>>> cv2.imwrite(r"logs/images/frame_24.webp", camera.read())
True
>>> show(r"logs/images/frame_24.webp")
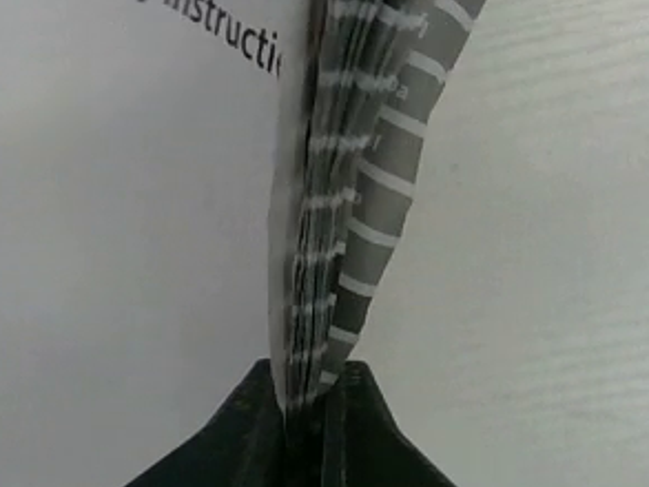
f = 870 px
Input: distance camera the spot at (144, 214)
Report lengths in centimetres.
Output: approx. 20.9 centimetres
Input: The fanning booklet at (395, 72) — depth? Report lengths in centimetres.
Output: approx. 14.4 centimetres
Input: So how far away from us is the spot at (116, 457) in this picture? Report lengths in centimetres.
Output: approx. 22.0 centimetres
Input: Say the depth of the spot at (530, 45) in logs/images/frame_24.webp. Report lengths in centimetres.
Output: approx. 19.7 centimetres
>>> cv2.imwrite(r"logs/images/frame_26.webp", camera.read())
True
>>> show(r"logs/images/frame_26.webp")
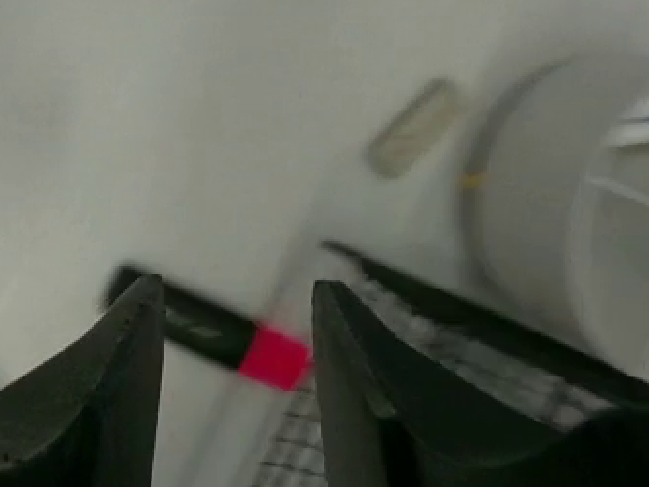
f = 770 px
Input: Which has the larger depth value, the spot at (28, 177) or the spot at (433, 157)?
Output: the spot at (433, 157)
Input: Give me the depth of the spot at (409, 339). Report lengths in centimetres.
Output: approx. 40.2 centimetres
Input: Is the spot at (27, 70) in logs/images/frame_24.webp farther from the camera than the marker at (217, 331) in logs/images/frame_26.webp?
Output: no
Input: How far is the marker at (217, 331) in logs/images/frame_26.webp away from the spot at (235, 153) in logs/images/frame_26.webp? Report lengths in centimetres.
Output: approx. 8.1 centimetres
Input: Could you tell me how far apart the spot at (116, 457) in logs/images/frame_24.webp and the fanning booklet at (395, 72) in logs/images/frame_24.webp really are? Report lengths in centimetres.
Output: approx. 13.0 centimetres
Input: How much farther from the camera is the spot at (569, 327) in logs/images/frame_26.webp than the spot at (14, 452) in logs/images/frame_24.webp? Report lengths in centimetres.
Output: 15.2 centimetres
